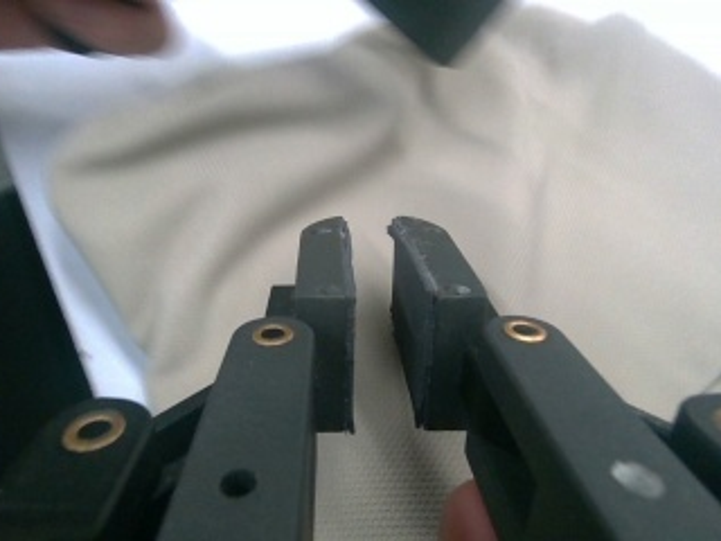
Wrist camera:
Under 3.4in from the camera, the point at (514, 436)? Answer yes or no.
=> Yes
The point at (408, 314) is it farther from camera than the point at (539, 25)? Answer yes or no.
=> No
Between the point at (408, 314) and the cloth located at (555, 170), how far is it (inches)? Leave out the unit.
=> 4
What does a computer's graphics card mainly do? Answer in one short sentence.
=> It produces the images that are shown on the screen.
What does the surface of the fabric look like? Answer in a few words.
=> Finely woven with soft wrinkles
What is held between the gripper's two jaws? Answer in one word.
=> Nothing
Say which is nearer to the lens: the point at (611, 57) or the cloth located at (555, 170).
=> cloth located at (555, 170)
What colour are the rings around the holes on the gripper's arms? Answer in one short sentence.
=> The rings are a brassy gold colour.
